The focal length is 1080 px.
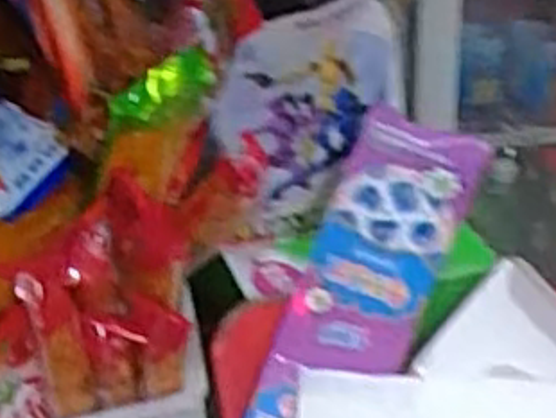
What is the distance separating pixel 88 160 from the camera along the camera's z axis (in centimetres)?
69.5

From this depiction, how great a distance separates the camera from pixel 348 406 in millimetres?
819

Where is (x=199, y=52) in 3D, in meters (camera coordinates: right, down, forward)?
(-0.051, -0.101, 0.700)

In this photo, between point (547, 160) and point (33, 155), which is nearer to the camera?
point (33, 155)

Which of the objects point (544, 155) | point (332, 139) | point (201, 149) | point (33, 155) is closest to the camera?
point (33, 155)

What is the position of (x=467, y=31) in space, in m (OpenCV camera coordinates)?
(0.185, -0.175, 1.075)

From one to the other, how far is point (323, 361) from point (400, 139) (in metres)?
0.173

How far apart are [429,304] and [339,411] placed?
0.106 m

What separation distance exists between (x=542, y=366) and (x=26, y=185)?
16.10 inches

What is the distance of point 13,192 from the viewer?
25.60 inches

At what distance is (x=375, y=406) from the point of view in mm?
815

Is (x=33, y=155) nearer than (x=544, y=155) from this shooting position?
Yes

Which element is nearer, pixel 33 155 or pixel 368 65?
pixel 33 155

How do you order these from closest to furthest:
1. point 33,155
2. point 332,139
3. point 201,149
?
point 33,155 < point 201,149 < point 332,139

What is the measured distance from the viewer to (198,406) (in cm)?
74.9

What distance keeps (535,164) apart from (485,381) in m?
0.450

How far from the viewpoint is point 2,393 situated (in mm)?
701

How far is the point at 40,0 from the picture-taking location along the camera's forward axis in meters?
0.682

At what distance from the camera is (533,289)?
2.653 feet

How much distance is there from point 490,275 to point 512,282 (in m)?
0.016

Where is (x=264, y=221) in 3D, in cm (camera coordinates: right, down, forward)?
(-1.1, 1.0, 87.0)

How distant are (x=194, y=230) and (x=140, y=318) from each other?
0.268ft

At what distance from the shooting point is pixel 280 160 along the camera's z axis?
33.01 inches
